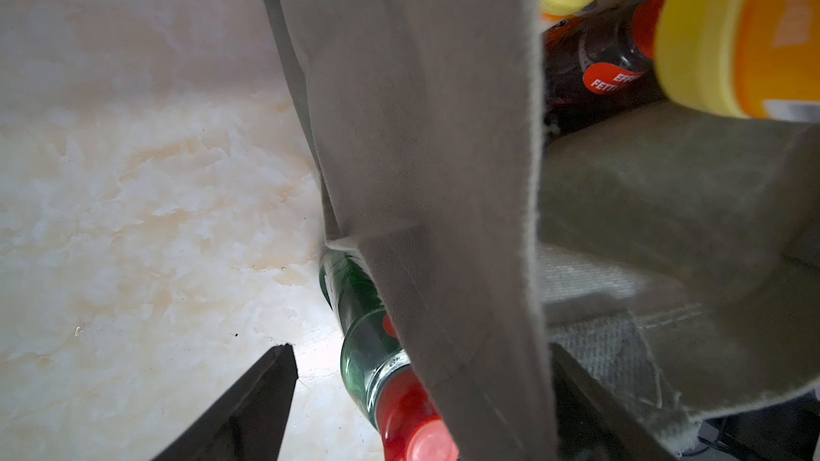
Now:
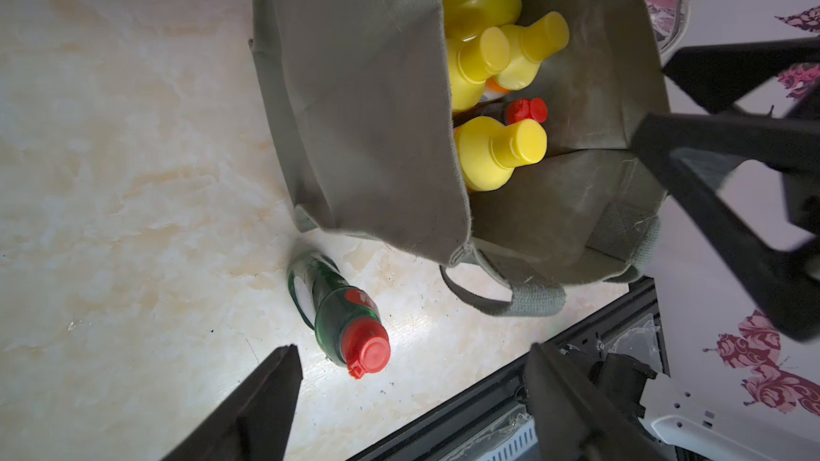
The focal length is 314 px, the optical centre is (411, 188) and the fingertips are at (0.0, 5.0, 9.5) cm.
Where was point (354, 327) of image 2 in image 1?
[397, 386]
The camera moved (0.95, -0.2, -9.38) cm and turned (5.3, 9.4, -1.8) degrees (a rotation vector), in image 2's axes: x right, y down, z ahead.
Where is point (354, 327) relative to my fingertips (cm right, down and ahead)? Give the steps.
Same point in image 1: (397, 386)
Lens distortion: small
Without the rotation = (397, 386) rotated by (-5.3, -9.4, 1.8) degrees = (334, 433)
Shift in y = 433 − 327 = 106 px
Pixels from centre = 433 − 188 = 245 px
Depth = (focal length × move down − pixels from centre × move ahead) / shift = (314 × (-0.2) − 245 × (-9.38)) / 106 = (-62.8 − (-2298.1)) / 106 = 2235.3 / 106 = 21.1 cm
Right of the camera ≈ -3.8 cm
Down from the camera ≈ 8.8 cm
Offset = (right, down, depth) − fingertips = (-3.8, 8.8, 21.1) − (0.0, 5.0, 9.5) = (-3.8, 3.8, 11.6) cm
Would closing now pinch that exact spot? no
